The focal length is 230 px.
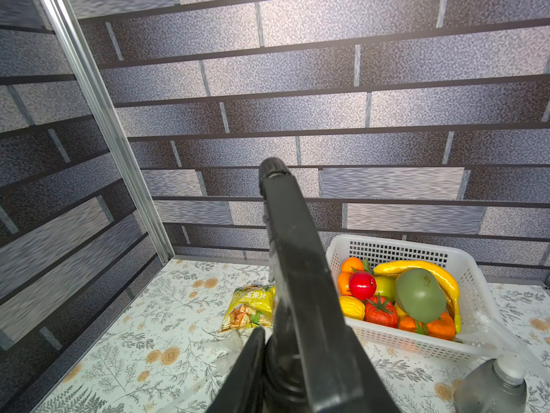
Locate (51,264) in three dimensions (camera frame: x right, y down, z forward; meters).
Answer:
(-0.498, 0.123, 0.579)

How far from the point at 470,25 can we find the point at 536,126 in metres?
0.25

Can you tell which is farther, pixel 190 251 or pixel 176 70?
pixel 190 251

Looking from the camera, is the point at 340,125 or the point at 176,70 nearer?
the point at 340,125

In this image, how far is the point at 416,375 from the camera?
0.42 metres

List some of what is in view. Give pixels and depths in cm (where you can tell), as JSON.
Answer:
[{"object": "loose clear nozzle", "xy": [226, 363]}, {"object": "white basket", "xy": [408, 246], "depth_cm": 58.4}, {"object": "black nozzle", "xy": [295, 257]}, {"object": "yellow-green snack bag", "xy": [251, 307], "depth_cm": 57.8}]

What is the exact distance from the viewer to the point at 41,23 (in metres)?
0.56

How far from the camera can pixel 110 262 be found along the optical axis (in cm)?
71.0

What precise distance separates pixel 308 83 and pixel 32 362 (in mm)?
823

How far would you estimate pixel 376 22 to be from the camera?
442 millimetres

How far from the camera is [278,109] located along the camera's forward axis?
56.9 centimetres

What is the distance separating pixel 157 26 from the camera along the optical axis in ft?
1.83

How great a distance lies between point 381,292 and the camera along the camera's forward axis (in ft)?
1.72

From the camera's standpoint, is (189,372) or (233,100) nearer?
(189,372)

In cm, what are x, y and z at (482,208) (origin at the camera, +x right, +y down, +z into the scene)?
(53.2, 0.4, 53.3)

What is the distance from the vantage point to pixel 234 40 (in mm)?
528

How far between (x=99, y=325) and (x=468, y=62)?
3.495ft

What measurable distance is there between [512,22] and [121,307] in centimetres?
113.7
